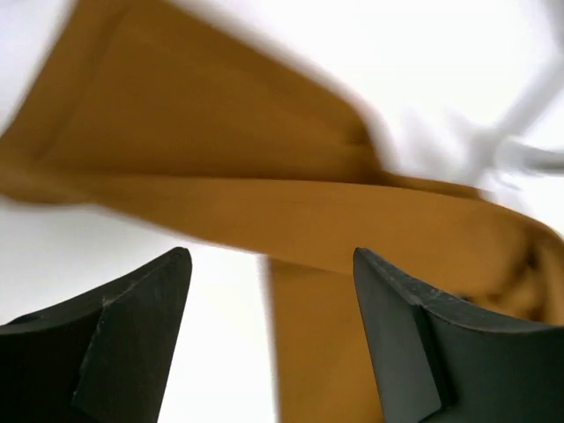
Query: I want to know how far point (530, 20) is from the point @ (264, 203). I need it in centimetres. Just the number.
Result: 37.8
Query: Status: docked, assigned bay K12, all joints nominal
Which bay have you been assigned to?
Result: Bay K12
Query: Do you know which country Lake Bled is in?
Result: Slovenia
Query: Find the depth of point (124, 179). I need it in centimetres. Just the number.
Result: 25.0
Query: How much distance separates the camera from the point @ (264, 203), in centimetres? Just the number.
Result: 28.6
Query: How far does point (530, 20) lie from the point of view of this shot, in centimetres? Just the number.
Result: 38.8
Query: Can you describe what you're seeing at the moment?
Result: A blurry view of brown fabric lying in angled layers over a white surface, with my two black gripper fingers at the bottom and something pale grey at the upper right.
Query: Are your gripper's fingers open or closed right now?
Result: They're open.
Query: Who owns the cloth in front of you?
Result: I can't tell from the photo.
